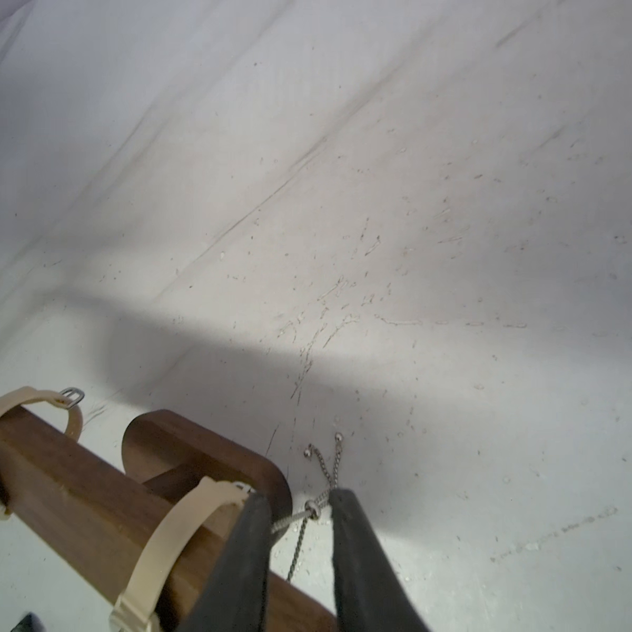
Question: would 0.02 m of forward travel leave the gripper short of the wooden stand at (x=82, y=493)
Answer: yes

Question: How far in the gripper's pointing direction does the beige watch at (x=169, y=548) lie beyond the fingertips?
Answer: 0.020 m

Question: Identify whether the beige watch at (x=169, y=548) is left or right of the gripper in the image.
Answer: left

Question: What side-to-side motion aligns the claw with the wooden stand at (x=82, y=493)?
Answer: left: 0.099 m

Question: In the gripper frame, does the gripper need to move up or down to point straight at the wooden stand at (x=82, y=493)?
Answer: down

